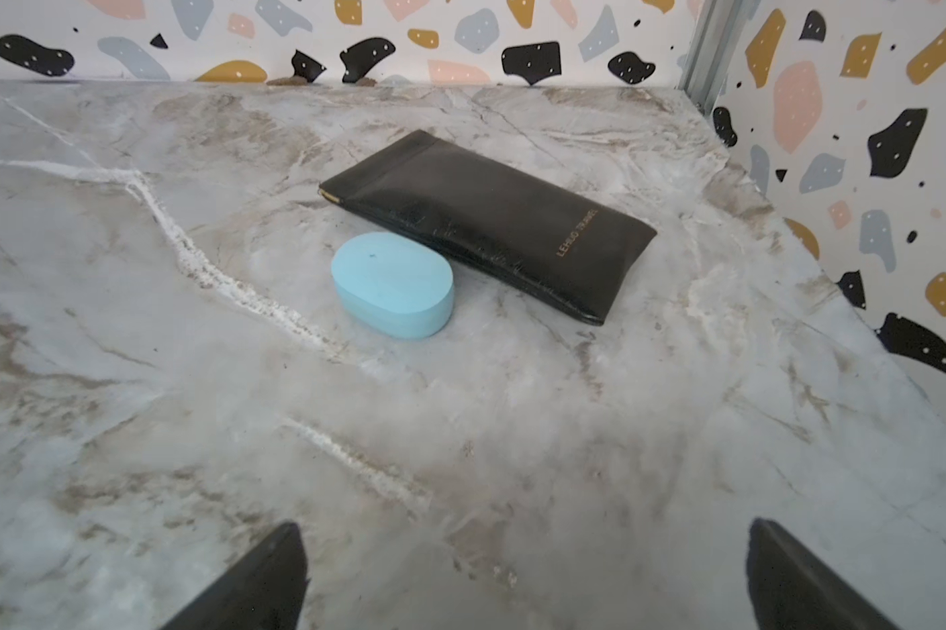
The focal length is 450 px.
Query: Report the depth value at the black pouch seen at (487, 214).
a. 24.0cm b. 52.7cm c. 115.7cm d. 10.9cm
Result: a
Query: What's the lateral misalignment of the black pouch seen at (487, 214) relative to the jaws?
a. 2.4cm left b. 2.4cm right
Result: a
